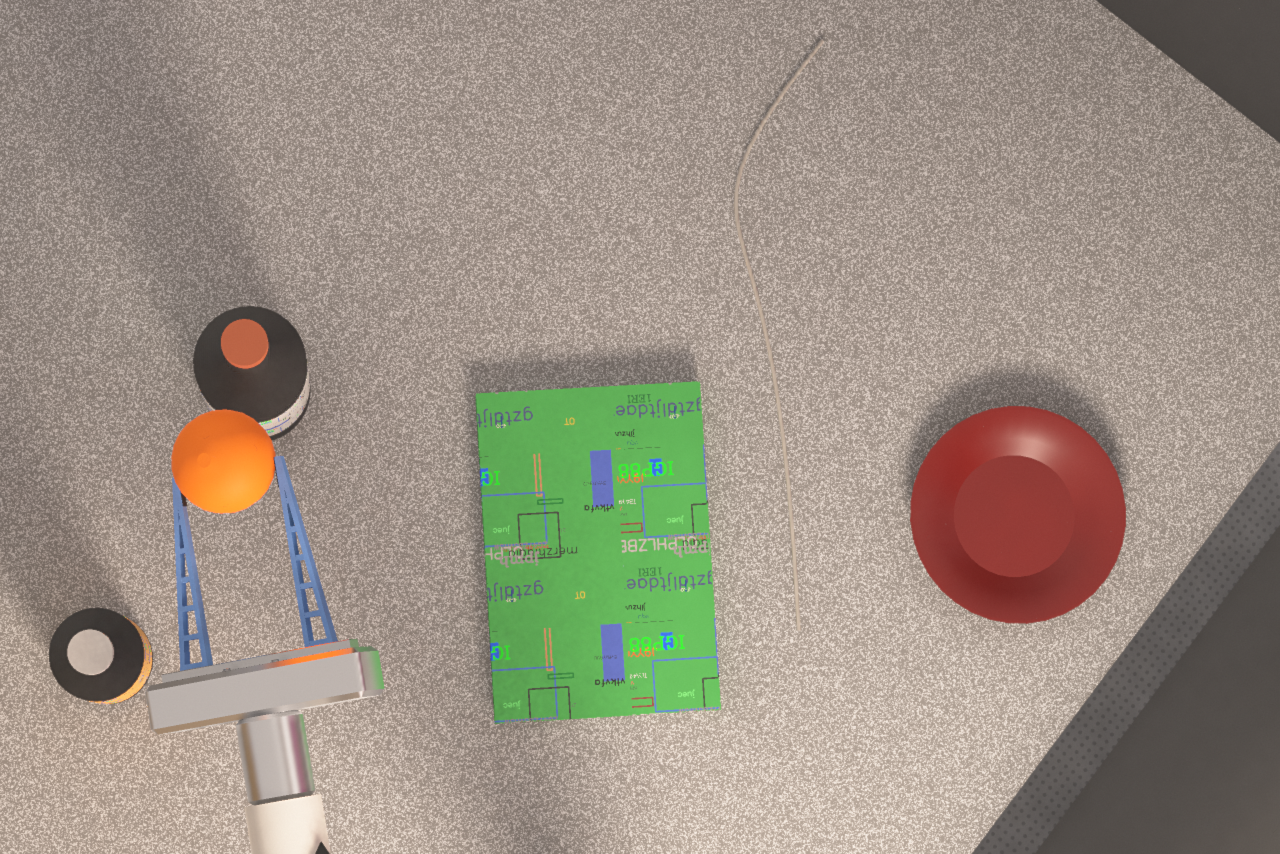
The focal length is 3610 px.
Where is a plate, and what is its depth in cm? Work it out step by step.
Pixel: (1018, 514)
Edges: (1018, 406), (1018, 623)
Size in pixels = 623 - 406 = 217 px
Physical size ≈ 15.8 cm
Distance = focal length · physical size / size in pixels = 3610 · 15.8 / 217 = 262.8 cm
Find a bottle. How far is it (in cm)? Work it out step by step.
Pixel: (100, 656)
Edges: (79, 698), (121, 615)
Size in pixels = √((121 - 79)² + (698 - 615)²) = 93 px
Physical size ≈ 6.3 cm
Distance = focal length · physical size / size in pixels = 3610 · 6.3 / 93 = 244.5 cm
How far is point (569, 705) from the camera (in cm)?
258.8
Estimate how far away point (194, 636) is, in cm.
232.8
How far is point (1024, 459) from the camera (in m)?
2.644
